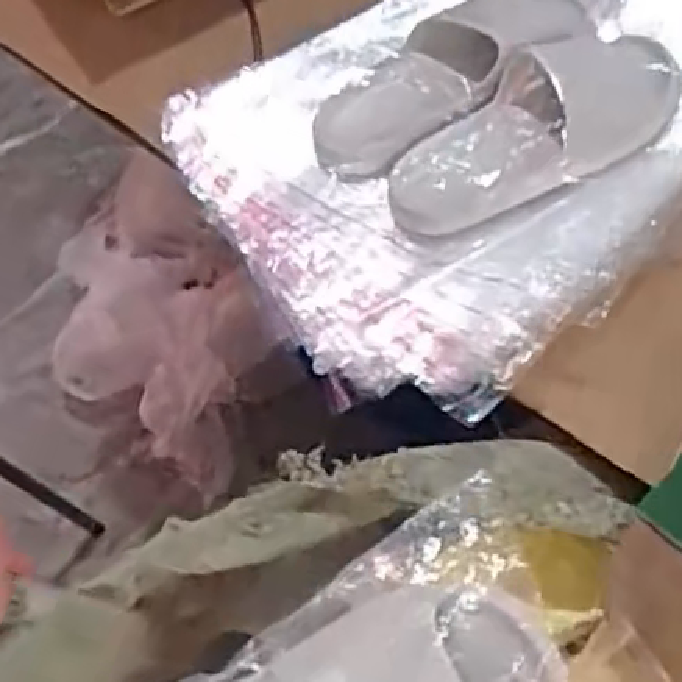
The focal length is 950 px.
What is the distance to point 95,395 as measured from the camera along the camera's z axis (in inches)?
59.79

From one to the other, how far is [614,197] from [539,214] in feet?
0.193

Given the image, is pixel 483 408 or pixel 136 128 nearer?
pixel 483 408

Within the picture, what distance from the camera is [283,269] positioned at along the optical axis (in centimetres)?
72.6

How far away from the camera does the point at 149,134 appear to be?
34.93 inches

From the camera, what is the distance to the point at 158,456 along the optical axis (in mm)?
1459

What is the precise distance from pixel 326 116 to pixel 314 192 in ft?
0.220

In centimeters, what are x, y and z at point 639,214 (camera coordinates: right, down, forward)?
(21.9, -9.3, 66.8)

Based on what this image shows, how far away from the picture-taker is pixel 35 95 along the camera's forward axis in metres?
1.974

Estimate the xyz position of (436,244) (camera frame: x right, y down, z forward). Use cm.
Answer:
(7.0, -7.1, 69.0)

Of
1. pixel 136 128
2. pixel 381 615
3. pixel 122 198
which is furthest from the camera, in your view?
pixel 122 198

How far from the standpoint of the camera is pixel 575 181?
673 mm

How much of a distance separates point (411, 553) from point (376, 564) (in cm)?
2.2

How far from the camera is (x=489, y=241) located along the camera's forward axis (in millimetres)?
670

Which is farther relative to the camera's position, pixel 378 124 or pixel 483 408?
pixel 378 124

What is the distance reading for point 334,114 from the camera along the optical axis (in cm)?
76.4

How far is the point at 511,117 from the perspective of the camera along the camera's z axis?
2.301ft

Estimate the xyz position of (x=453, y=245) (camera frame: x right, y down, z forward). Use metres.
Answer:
(0.082, -0.069, 0.682)

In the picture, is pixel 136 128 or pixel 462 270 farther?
pixel 136 128

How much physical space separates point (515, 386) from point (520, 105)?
21.5cm

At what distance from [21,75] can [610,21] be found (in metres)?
1.504

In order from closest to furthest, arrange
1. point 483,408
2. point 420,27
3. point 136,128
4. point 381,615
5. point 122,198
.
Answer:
1. point 381,615
2. point 483,408
3. point 420,27
4. point 136,128
5. point 122,198

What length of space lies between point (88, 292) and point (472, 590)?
1145mm
